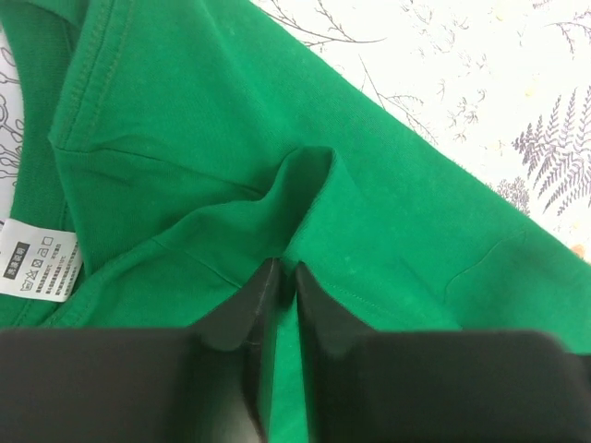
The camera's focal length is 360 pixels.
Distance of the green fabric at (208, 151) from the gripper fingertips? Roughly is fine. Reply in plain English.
Measured from the fingertips, the green fabric is 2 inches away.
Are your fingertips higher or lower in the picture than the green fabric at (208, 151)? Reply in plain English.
The fingertips are lower in the picture.
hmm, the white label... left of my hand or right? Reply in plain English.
The white label lies to the gripper's left.
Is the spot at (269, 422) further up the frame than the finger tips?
No.
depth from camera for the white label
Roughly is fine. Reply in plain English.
From the viewpoint of this photo, the white label is 5 inches away.
